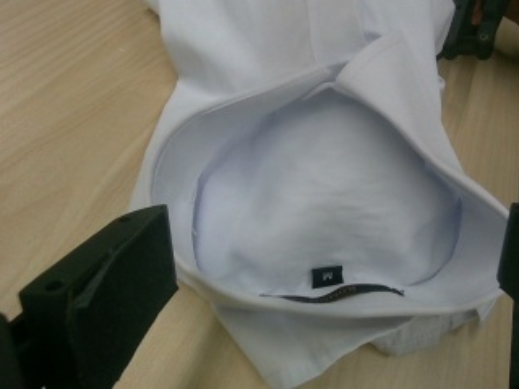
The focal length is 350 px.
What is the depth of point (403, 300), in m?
0.13
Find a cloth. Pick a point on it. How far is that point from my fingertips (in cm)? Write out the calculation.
Where the fingertips would meet: at (331, 218), depth: about 11.4 cm
Cloth: at (302, 172), depth: about 15.2 cm
Forward = object depth - fingertip depth = 15.2 - 11.4 = 3.8 cm
Right of the fingertips: about -0.9 cm
Down from the fingertips: about -1.7 cm
Straight-line distance = sqrt(forward^2 + right^2 + down^2) = sqrt(3.8^2 + (-0.9)^2 + (-1.7)^2) = 4.3 cm
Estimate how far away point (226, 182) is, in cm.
17.7
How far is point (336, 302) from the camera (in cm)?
13.4
